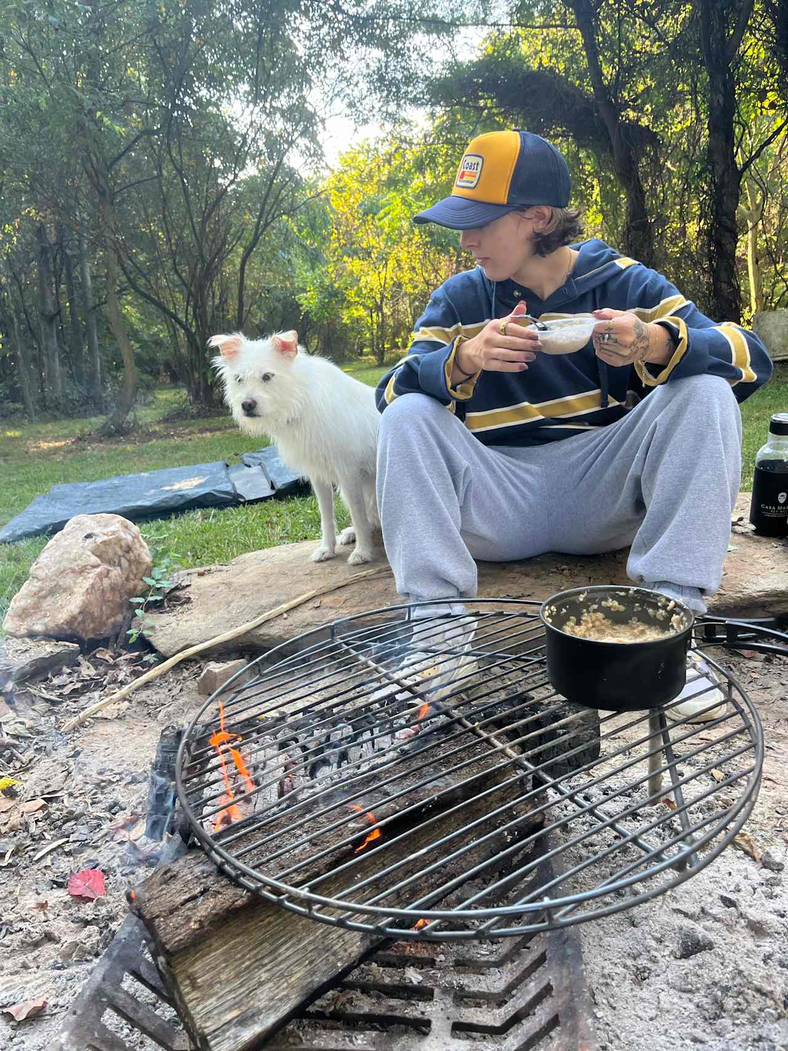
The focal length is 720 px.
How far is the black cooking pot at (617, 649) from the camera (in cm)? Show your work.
Endpoints: (541, 621), (694, 621)
Real size ~ 24.9 cm
Size in pixels = 694 - 541 = 153 px
Depth = focal length * real size / size in pixels = 720 * 24.9 / 153 = 117.2 cm
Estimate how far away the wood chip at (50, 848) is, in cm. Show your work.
Endpoints: (32, 860), (66, 837)
Real size ~ 9.8 cm
Size in pixels = sqrt((66 - 32)**2 + (860 - 837)**2) = 41 px
Depth = focal length * real size / size in pixels = 720 * 9.8 / 41 = 172.1 cm
